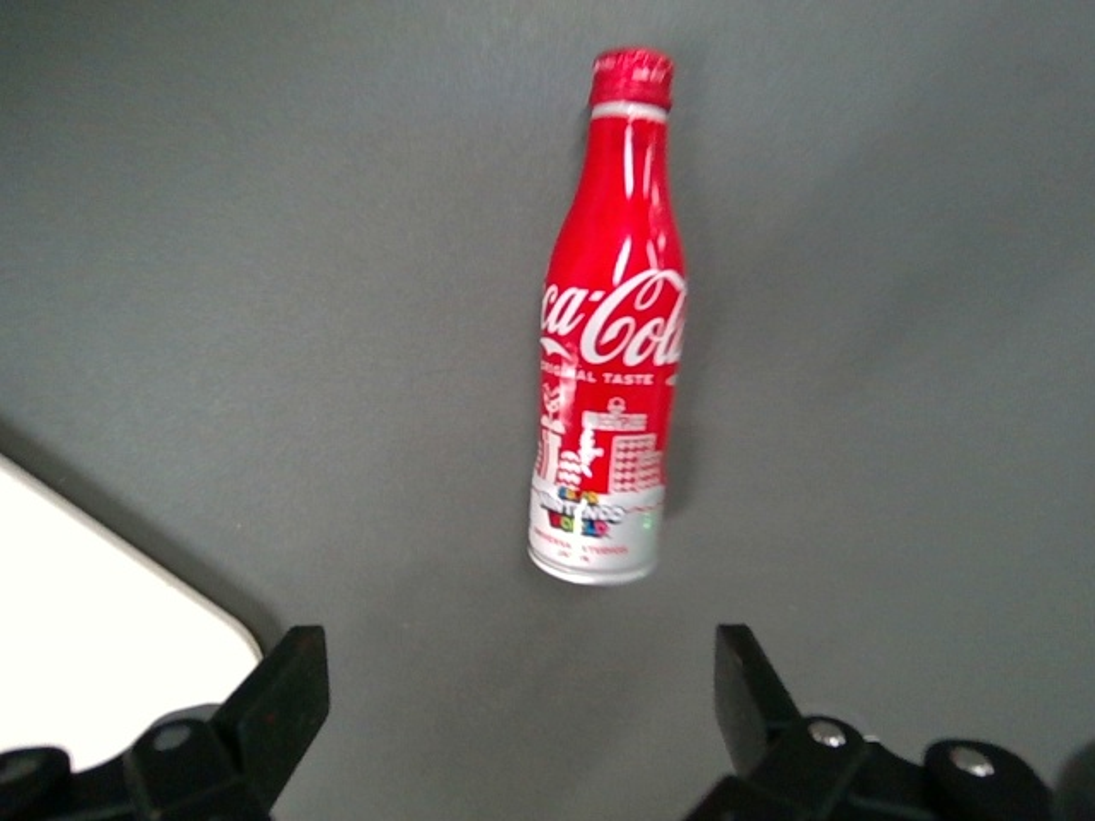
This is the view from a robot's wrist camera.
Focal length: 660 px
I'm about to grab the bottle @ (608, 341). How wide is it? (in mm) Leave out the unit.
50
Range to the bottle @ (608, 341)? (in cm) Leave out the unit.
21.5
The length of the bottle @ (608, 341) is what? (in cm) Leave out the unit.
17.9
